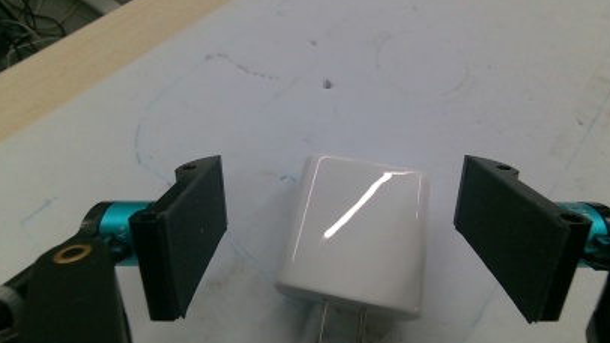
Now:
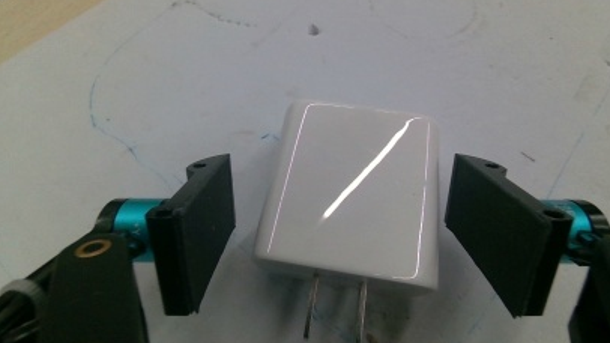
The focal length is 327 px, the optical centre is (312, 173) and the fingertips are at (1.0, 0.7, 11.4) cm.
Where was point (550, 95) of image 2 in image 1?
[529, 149]
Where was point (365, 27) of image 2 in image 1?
[372, 83]
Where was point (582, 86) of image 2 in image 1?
[556, 142]
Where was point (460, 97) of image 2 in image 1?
[451, 148]
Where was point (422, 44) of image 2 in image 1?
[421, 100]
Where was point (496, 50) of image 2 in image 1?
[484, 107]
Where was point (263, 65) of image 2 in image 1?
[283, 114]
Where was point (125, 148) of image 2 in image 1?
[165, 183]
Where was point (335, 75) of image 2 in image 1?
[345, 125]
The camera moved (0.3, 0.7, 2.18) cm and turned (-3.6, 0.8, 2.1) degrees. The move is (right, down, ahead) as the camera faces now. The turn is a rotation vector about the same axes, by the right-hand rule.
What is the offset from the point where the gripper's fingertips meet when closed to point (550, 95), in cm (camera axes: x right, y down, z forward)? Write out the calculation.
Match in image 1: (529, 149)
Lens distortion: small
With the camera's turn undone = (529, 149) rotated by (3.6, -0.8, -2.1) degrees = (523, 121)
Disparity in x = 523 - 550 = -27 px
Pixels from centre = 523 - 312 = 211 px
Depth = (focal length * move right - pixels from centre * move ahead) / disparity = (327 * 0.3 - 211 * 2.18) / (-27) = (98.1 - 459.98) / (-27) = -361.88 / (-27) = 13.4 cm
Right of the camera = (x - centre x) * depth / focal length = (550 - 312) * 13.4 / 327 = 9.8 cm
Down from the camera = (y - centre y) * depth / focal length = (95 - 173) * 13.4 / 327 = -3.2 cm
From the fingertips = (right, down, depth) - fingertips = (9.8, -3.2, 13.4) - (1.0, 0.7, 11.4) = (8.8, -3.9, 2.0) cm
Between the fingers? no
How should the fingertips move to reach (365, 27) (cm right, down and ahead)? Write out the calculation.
Match in image 1: (372, 83)
Lens distortion: small
With the camera's turn undone = (372, 83) rotated by (3.6, -0.8, -2.1) degrees = (365, 59)
Disparity in y = 59 - 27 = 32 px
Pixels from centre = 59 - 173 = -114 px
Depth = (focal length * move down - pixels from centre * move ahead) / disparity = (327 * 0.7 - (-114) * 2.18) / 32 = (228.9 - (-248.52)) / 32 = 477.42 / 32 = 14.9 cm
Right of the camera = (x - centre x) * depth / focal length = (365 - 312) * 14.9 / 327 = 2.4 cm
Down from the camera = (y - centre y) * depth / focal length = (27 - 173) * 14.9 / 327 = -6.7 cm
From the fingertips = (right, down, depth) - fingertips = (2.4, -6.7, 14.9) - (1.0, 0.7, 11.4) = (1.4, -7.4, 3.5) cm
Between the fingers? no
